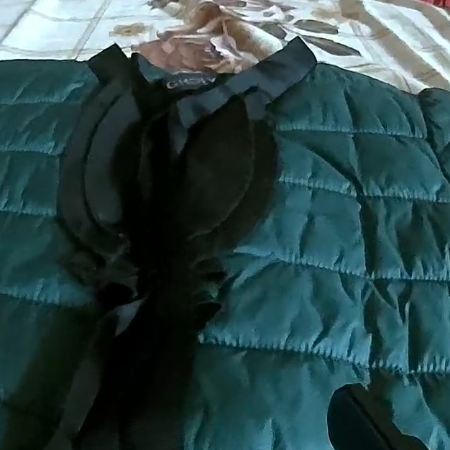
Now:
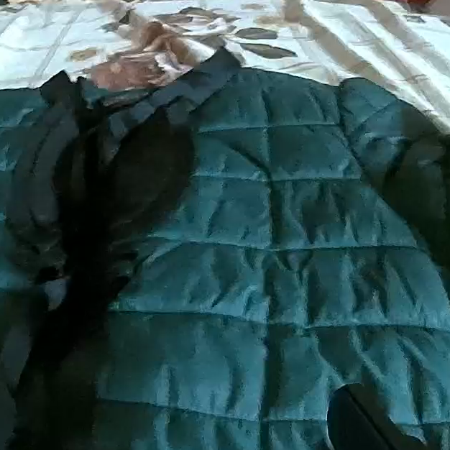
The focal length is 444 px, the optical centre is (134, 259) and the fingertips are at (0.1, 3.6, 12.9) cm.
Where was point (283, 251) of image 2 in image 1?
[380, 281]
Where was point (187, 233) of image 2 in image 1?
[277, 251]
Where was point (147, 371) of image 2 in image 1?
[246, 425]
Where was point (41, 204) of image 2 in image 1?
[99, 199]
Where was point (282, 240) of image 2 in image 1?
[377, 266]
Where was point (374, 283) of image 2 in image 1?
out of view
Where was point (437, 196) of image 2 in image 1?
out of view
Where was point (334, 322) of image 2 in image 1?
[437, 368]
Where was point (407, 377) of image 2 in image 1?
out of view
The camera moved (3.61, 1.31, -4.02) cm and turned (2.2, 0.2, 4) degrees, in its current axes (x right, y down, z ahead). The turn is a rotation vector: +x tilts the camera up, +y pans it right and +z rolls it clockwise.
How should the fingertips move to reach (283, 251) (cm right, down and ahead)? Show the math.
In image 1: (380, 281)
Lens distortion: too large to triangulate
Estimated depth ≈ 21.8 cm
Right of the camera ≈ 7.6 cm
Down from the camera ≈ -0.4 cm
Offset = (right, down, depth) - fingertips = (7.6, -0.4, 21.8) - (0.1, 3.6, 12.9) = (7.5, -4.0, 8.9) cm
If I closed now, would that point be between the fingertips? no
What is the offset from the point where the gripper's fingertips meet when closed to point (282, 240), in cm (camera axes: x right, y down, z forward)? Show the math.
In image 1: (377, 266)
Lens distortion: too large to triangulate
Estimated depth ≈ 22.3 cm
Right of the camera ≈ 7.7 cm
Down from the camera ≈ -1.0 cm
Offset = (right, down, depth) - fingertips = (7.7, -1.0, 22.3) - (0.1, 3.6, 12.9) = (7.6, -4.6, 9.4) cm
If I closed now, would that point be between the fingertips? no
